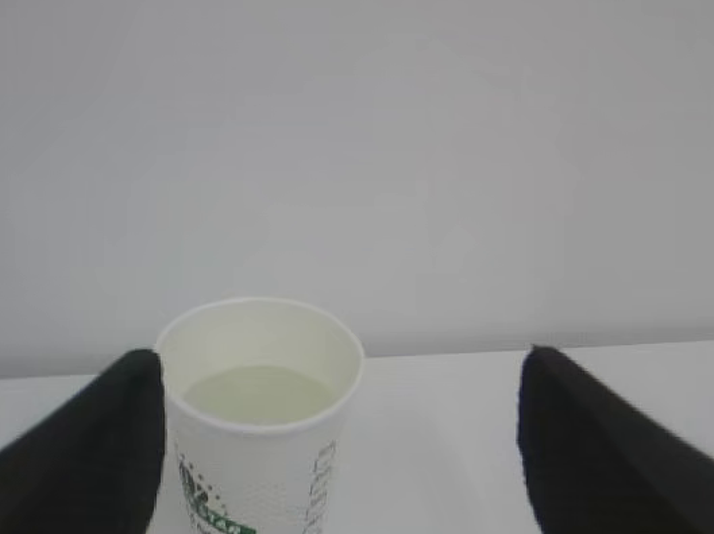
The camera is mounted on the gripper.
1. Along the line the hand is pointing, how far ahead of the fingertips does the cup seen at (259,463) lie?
Roughly 0.088 m ahead of the tips.
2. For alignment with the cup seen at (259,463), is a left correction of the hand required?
yes
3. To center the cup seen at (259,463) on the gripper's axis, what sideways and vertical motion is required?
Move 0.027 m to the left and 0.091 m down.
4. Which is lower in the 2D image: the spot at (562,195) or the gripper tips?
In the 2D image, the gripper tips appear lower than the spot at (562,195).
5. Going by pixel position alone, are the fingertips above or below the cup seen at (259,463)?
In the image, the fingertips are above the cup seen at (259,463).
